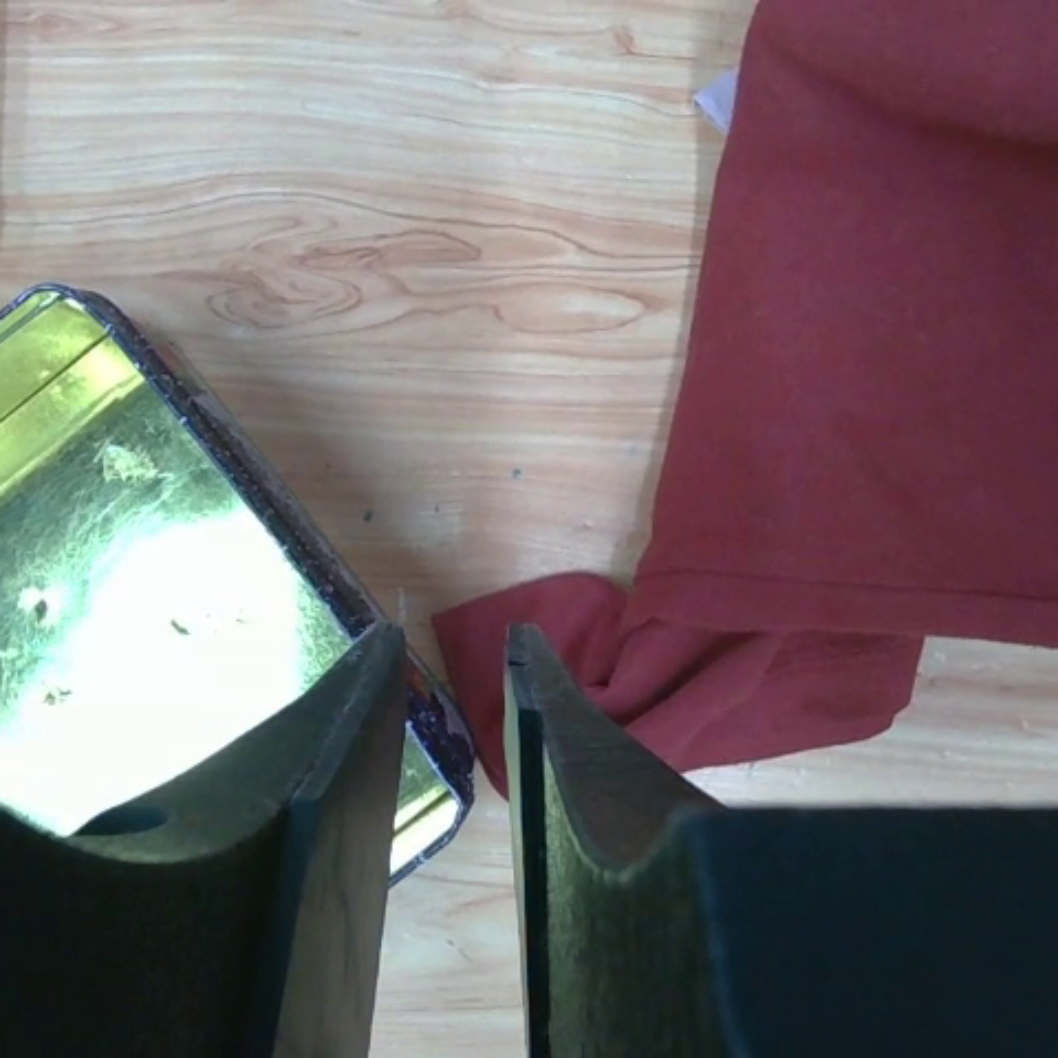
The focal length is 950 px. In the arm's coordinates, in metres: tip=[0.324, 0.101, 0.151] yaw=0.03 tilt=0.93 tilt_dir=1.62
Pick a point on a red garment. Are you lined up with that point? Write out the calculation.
Red garment: pixel (1054, 430)
Spot straight below the gripper: (484, 617)
Error right in the image ≈ 0.128 m
Error up in the image ≈ 0.043 m
Image right, in the arm's axes = (cos(yaw), sin(yaw)) = (cos(0.03), sin(0.03)) = (1.000, 0.030)
Image up, in the arm's axes = (-sin(yaw), cos(yaw)) = (-0.030, 1.000)
Move = error right * image right + error up * image up = 0.128 * (1.000, 0.030) + 0.043 * (-0.030, 1.000) = (0.127, 0.047) m
Target = tip + move = (0.324, 0.101) + (0.127, 0.047) = (0.451, 0.148) m
Length of the move = sqrt(0.127^2 + 0.047^2) = 0.135 m
Lined up (within 0.02 m)? 0.135 >= 0.02, so no
